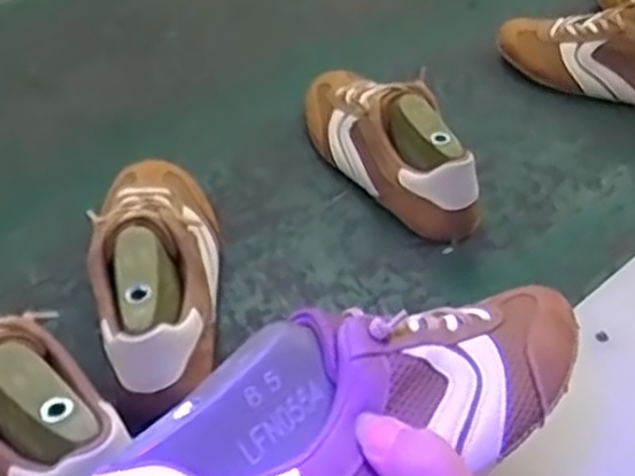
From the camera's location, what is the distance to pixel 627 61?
2.686 feet

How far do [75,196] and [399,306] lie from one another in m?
0.316

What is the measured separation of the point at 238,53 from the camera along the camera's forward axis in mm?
988

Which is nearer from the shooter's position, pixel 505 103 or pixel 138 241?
pixel 138 241

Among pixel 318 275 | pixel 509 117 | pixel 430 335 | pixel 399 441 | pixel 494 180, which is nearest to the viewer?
pixel 399 441

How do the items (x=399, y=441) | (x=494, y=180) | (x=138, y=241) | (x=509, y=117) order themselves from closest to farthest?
(x=399, y=441)
(x=138, y=241)
(x=494, y=180)
(x=509, y=117)

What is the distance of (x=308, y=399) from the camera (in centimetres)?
33.4

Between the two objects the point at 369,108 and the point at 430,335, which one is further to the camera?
the point at 369,108

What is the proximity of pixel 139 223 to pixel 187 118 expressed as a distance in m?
0.296

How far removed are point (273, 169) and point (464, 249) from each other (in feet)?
0.704

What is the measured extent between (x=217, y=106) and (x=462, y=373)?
1.975 feet

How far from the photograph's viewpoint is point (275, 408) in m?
0.327

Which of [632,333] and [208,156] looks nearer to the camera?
[632,333]

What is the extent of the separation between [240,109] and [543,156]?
332 mm

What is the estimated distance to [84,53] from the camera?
0.980 m

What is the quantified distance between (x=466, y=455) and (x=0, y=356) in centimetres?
29.3

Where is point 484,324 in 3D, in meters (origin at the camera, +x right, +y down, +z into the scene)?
(0.084, 0.043, 0.401)

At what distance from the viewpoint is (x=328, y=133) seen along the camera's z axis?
0.793 metres

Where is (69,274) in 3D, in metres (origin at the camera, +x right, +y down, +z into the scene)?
(-0.197, 0.028, 0.704)

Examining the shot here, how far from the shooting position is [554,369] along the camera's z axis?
0.384m

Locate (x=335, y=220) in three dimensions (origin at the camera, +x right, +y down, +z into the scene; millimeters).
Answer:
(19, -16, 742)

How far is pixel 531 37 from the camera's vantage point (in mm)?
894

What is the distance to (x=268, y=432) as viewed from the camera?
322 mm
